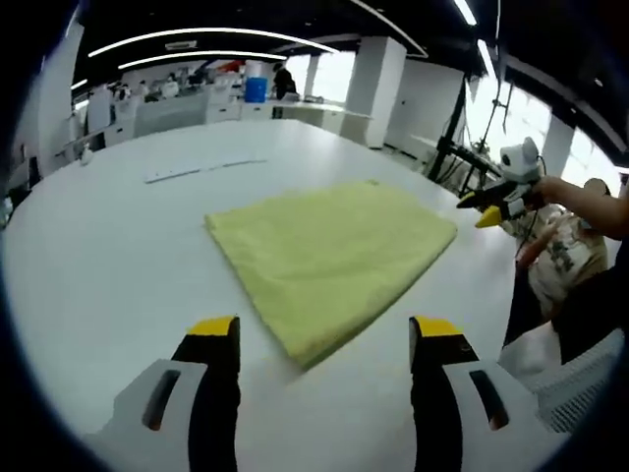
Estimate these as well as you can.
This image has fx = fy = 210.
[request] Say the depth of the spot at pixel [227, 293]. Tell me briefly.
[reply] The range from the camera to the spot at pixel [227, 293] is 17.7 cm.
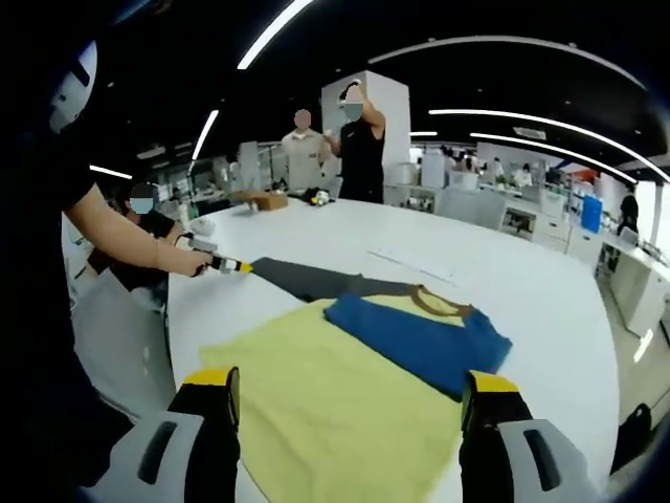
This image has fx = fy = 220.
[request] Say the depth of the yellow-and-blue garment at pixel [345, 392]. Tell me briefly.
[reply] The range from the camera to the yellow-and-blue garment at pixel [345, 392] is 25.4 cm.
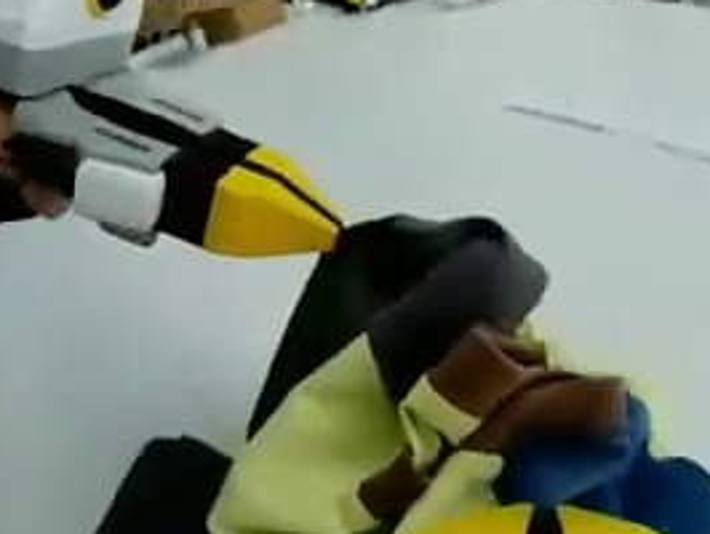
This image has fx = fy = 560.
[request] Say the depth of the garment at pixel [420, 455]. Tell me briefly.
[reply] The range from the camera to the garment at pixel [420, 455] is 14.3 cm.
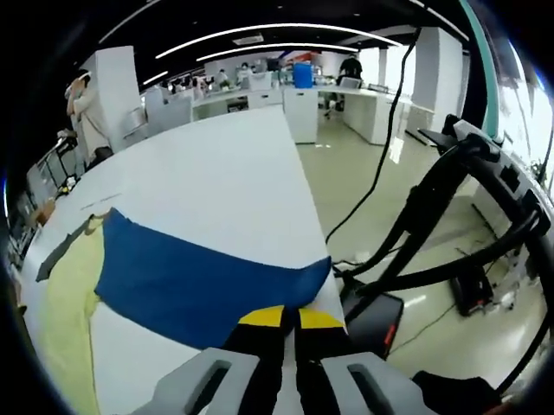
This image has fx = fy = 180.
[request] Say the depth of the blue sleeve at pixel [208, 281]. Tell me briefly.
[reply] The range from the camera to the blue sleeve at pixel [208, 281] is 16.4 cm.
